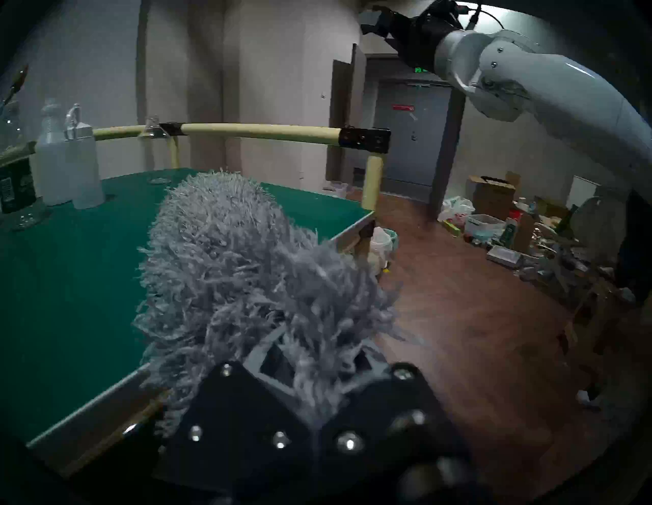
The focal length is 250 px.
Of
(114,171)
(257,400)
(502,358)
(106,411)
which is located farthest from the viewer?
(114,171)

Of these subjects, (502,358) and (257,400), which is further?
(502,358)

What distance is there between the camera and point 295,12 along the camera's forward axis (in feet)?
6.265

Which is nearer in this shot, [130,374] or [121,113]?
[130,374]

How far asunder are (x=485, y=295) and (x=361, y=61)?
134.49 inches

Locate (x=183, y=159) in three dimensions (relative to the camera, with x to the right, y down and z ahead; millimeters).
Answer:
(-985, -660, 1691)

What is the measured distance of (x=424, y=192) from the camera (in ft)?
15.440

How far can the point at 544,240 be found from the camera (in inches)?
93.13

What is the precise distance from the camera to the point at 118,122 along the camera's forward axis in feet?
3.566

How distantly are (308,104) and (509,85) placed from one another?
3070 millimetres

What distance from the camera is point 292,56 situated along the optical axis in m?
2.069

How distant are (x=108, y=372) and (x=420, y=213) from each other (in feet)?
11.583

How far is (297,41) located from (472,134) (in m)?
2.616

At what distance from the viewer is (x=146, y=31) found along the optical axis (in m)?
1.131

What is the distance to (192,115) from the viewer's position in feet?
5.381

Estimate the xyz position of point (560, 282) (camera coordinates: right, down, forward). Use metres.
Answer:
(1.920, 0.253, 1.663)

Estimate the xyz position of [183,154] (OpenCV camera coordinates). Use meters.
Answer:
(-0.980, -0.692, 1.674)

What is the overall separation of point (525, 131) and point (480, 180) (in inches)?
45.48

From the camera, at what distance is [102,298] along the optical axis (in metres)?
0.158

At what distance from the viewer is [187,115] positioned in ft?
5.282

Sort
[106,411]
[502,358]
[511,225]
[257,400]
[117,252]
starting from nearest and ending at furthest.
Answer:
1. [257,400]
2. [106,411]
3. [117,252]
4. [502,358]
5. [511,225]

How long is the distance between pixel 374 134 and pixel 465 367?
113.9cm

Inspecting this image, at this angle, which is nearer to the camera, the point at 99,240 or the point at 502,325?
the point at 99,240
